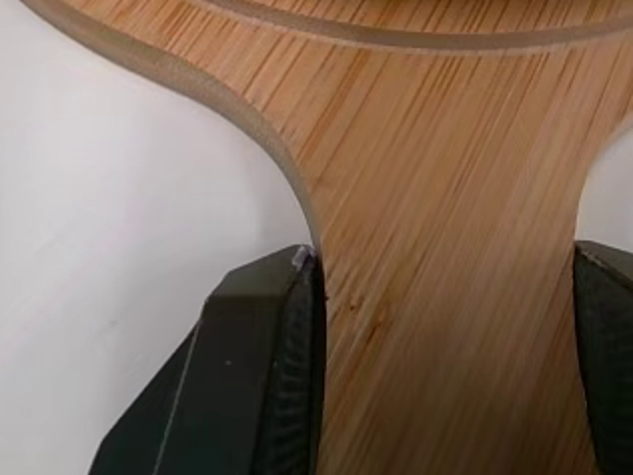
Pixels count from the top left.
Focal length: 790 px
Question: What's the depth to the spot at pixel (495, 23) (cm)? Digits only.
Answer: 10.6

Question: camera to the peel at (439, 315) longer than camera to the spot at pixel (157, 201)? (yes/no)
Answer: no

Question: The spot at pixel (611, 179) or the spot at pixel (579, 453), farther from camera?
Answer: spot at pixel (611, 179)

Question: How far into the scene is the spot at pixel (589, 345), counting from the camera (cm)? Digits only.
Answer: 8.8

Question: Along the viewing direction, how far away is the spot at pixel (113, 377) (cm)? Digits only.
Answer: 11.1

